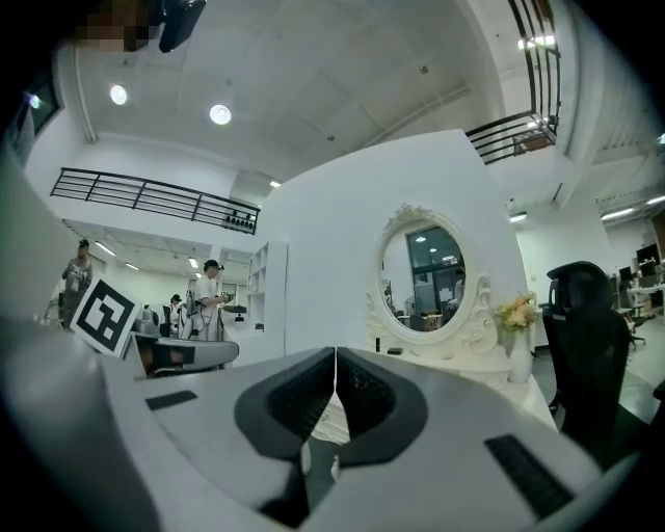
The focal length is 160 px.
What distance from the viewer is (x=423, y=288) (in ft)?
2.372

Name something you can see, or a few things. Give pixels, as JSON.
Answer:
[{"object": "oval mirror", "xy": [434, 274]}]

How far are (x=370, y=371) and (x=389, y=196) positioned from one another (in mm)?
1048

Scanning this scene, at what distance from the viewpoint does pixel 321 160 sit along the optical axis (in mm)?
4774

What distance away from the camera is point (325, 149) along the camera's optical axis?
4407 millimetres

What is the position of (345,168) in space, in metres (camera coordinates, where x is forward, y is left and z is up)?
(1.337, -0.107, 0.940)

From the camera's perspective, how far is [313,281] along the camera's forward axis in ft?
4.660

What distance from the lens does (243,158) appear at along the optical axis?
12.443ft

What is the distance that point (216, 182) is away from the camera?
11.784 ft

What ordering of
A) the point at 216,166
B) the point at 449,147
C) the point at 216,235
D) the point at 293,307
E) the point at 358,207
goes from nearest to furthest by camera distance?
the point at 449,147
the point at 358,207
the point at 293,307
the point at 216,235
the point at 216,166

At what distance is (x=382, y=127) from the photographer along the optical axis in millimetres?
3690

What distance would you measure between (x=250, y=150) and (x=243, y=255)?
10.822 ft

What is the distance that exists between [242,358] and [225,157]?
5.223 m

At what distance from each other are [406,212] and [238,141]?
526.8 centimetres

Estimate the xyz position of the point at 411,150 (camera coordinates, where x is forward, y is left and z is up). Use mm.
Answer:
(830, -512, 780)

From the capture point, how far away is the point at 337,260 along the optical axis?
1.215 metres

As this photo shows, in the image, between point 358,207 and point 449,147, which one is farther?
point 358,207

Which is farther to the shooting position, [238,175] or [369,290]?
[238,175]
